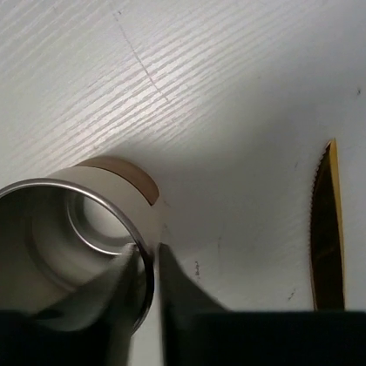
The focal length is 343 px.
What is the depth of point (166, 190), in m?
0.20
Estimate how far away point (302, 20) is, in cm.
16.7
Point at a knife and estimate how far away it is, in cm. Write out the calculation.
Location: (328, 235)
Edge pixels: (309, 225), (342, 224)
Apparent span = √((342 − 309)² + (225 − 224)²) = 33 px
True span ≈ 1.8 cm
Depth = focal length × true span / apparent span = 343 × 1.8 / 33 = 18.7 cm
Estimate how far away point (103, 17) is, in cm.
17.9
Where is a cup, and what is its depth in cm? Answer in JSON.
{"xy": [32, 235], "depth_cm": 18.0}
